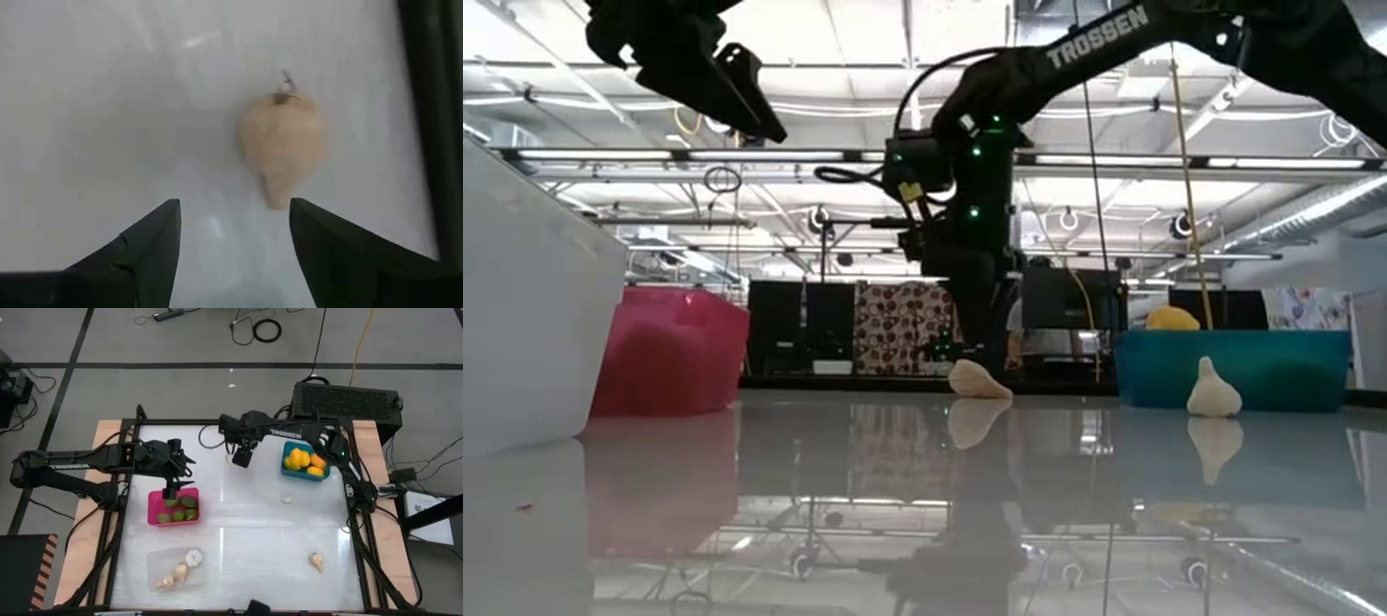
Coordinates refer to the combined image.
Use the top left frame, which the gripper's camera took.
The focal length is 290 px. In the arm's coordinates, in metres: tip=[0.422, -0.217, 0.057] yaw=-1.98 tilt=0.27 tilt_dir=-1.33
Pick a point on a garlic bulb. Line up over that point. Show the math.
Garlic bulb: at (283, 146)
Where the gripper would land: (206, 175)
Offset right in the image ≈ 0.025 m
Offset up in the image ≈ 0.022 m
Image right, in the arm's axes = (cos(yaw), sin(yaw)) = (cos(-1.98), sin(-1.98)) = (-0.398, -0.917)
Image up, in the arm's axes = (-sin(yaw), cos(yaw)) = (0.917, -0.398)
Move = offset right × image right + offset up × image up = 0.025 × (-0.398, -0.917) + 0.022 × (0.917, -0.398) = (0.010, -0.032) m
New position = tip + move = (0.422, -0.217) + (0.010, -0.032) = (0.432, -0.249) m
Distance to move = √(0.010² + (-0.032)²) = 0.034 m
Already lined up (within 0.02 m)? 0.034 ≥ 0.02, so no
